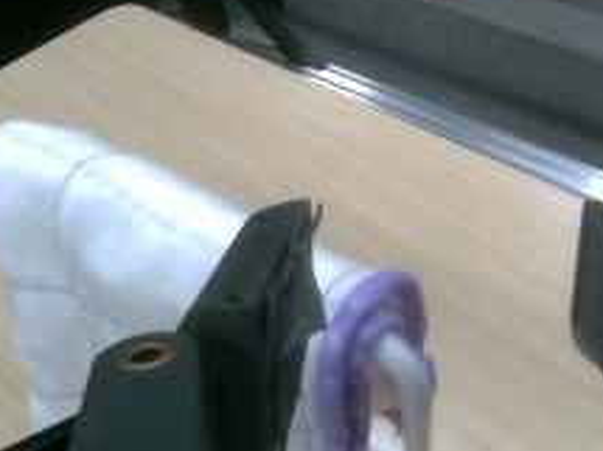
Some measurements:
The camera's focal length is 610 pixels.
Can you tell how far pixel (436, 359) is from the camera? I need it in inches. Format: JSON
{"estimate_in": 13.1}

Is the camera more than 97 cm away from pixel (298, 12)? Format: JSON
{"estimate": true}

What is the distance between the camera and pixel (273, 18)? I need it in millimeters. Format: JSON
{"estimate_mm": 1508}

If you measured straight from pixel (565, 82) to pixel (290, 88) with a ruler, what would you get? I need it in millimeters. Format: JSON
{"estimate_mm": 1090}

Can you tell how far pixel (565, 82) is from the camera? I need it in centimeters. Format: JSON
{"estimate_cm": 136.2}

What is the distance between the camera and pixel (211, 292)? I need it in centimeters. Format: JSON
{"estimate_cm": 7.6}

